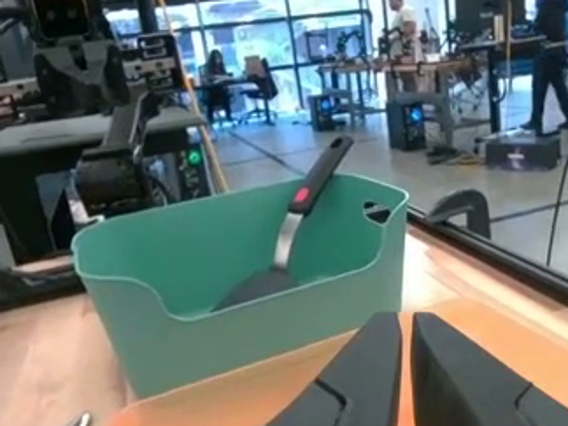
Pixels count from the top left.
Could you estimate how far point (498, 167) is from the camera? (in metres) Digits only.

3.986

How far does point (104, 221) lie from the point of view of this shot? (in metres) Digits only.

0.548

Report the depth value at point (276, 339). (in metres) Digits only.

0.442

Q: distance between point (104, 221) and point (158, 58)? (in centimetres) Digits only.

16.6

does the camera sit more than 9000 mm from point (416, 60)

No

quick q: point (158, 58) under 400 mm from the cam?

No

